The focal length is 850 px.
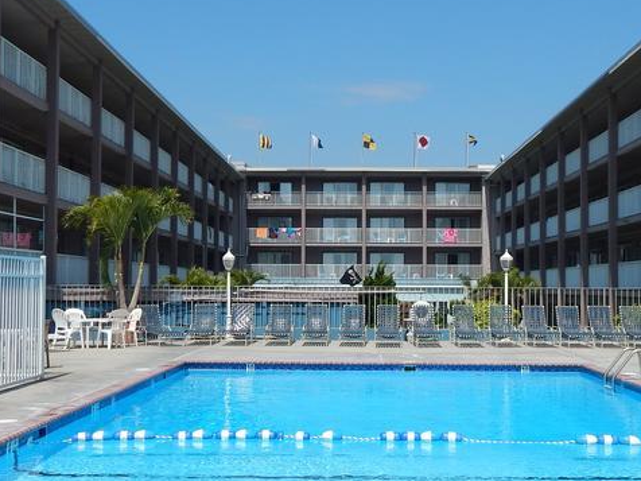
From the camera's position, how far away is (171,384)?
50.4 ft

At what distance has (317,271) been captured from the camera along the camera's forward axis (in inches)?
2052

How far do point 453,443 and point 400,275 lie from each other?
41.5 metres

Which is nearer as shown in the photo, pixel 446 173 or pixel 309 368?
pixel 309 368

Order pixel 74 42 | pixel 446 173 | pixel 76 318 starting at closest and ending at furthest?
pixel 76 318, pixel 74 42, pixel 446 173

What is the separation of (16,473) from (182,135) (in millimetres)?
33536

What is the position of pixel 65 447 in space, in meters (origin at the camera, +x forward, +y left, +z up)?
(9.33, 2.79, -2.27)

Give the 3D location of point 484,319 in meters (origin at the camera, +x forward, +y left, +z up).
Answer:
(24.64, -4.77, -2.33)

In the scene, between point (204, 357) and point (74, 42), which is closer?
point (204, 357)

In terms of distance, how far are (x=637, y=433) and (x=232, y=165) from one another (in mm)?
42255

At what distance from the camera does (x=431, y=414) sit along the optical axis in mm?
11772

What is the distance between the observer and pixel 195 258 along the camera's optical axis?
1768 inches

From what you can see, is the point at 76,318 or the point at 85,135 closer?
the point at 76,318

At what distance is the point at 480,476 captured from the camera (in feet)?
26.5

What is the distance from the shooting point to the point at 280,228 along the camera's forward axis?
176 ft

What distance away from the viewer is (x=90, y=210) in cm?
2394

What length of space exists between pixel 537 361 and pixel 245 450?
9110 mm

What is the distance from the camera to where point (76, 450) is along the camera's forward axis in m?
9.23

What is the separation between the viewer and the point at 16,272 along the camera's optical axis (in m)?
12.5

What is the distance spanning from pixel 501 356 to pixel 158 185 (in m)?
20.9

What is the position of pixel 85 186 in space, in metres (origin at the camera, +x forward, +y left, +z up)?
(26.73, 7.30, 1.66)

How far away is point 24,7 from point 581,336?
655 inches

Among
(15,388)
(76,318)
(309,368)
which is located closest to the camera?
(15,388)
